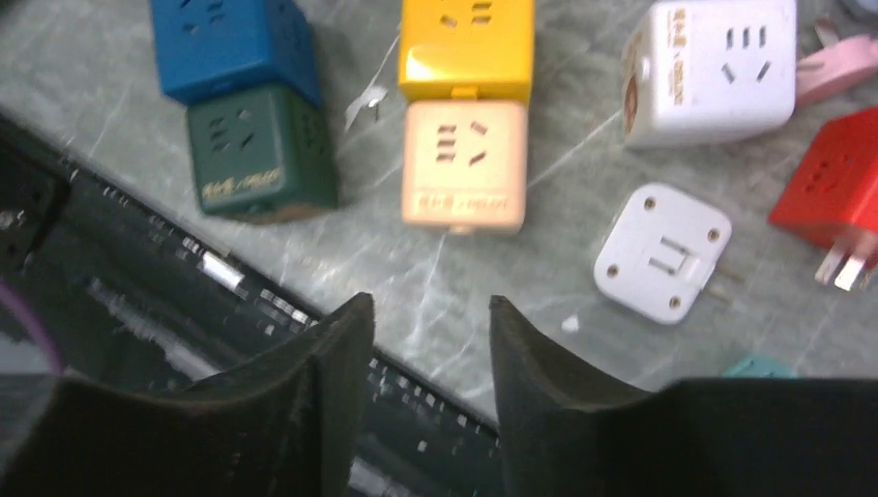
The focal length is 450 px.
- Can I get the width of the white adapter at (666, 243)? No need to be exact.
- 6 centimeters
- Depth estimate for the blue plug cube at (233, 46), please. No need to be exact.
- 21 centimeters
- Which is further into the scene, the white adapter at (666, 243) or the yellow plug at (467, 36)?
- the white adapter
